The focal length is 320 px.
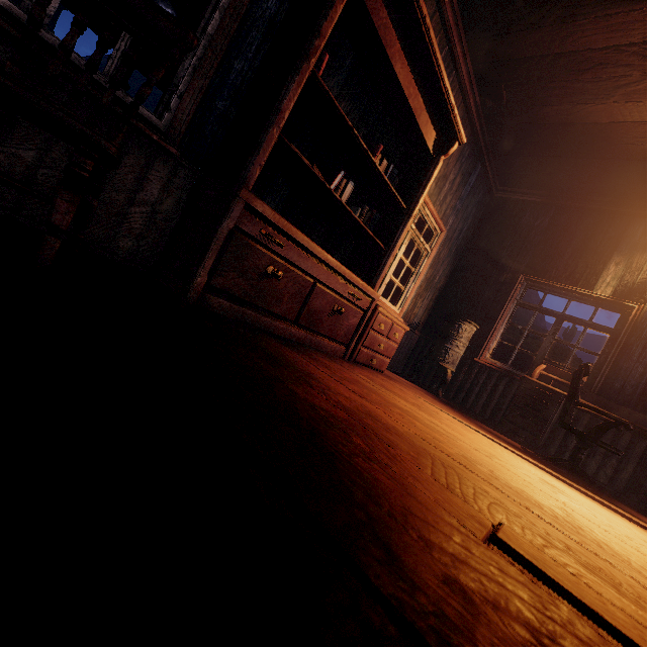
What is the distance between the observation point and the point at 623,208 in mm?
4859

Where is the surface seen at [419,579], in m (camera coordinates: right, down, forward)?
(0.16, 0.42, 0.53)

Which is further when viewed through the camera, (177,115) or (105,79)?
(177,115)

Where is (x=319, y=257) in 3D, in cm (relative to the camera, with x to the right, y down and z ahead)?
(-3, -54, 266)

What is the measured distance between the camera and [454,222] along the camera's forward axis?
5.52 m

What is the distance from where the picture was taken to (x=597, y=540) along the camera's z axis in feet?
4.52

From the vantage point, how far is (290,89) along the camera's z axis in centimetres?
203

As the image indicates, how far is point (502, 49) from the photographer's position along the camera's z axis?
145 inches

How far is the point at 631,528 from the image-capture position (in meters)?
2.13

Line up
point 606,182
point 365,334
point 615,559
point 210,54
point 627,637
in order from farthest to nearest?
point 606,182 > point 365,334 > point 210,54 > point 615,559 > point 627,637

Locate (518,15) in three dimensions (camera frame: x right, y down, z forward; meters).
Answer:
(1.99, -3.14, 3.30)

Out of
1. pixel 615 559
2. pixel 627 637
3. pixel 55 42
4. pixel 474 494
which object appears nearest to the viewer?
pixel 627 637

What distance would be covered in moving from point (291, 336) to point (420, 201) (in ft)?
6.77

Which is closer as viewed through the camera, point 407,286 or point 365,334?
point 365,334

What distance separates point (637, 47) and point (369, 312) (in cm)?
356

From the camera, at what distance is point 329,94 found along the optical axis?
7.62 ft

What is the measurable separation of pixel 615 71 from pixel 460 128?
1.74 metres

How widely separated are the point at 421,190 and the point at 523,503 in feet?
10.1

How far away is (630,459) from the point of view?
414cm

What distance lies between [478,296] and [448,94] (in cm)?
364

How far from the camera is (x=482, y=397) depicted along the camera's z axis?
208 inches

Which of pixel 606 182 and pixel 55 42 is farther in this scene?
pixel 606 182

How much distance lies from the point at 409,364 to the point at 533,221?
3271mm
